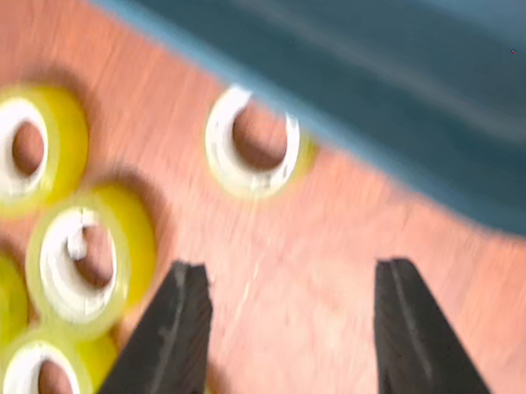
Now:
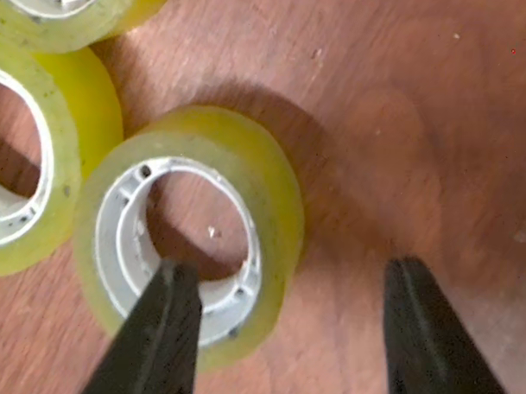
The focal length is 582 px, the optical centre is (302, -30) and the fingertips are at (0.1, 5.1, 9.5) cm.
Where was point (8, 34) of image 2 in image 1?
[56, 330]
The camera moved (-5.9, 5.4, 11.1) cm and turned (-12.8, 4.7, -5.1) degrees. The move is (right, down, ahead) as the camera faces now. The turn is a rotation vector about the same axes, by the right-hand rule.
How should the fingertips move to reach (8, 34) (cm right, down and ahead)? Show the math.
Match in image 1: (56, 330)
Lens distortion: small, but non-square pixels can throw off triangulation
Depth by eye ≈ 12.1 cm
Right of the camera = (x - centre x) * depth / focal length = (8 - 302) * 12.1 / 582 = -6.1 cm
Down from the camera = (y - centre y) * depth / focal length = (34 - (-30)) * 12.1 / 582 = 1.3 cm
Offset = (right, down, depth) - fingertips = (-6.1, 1.3, 12.1) - (0.1, 5.1, 9.5) = (-6.2, -3.8, 2.6) cm
Would closing now pinch that exact spot? no
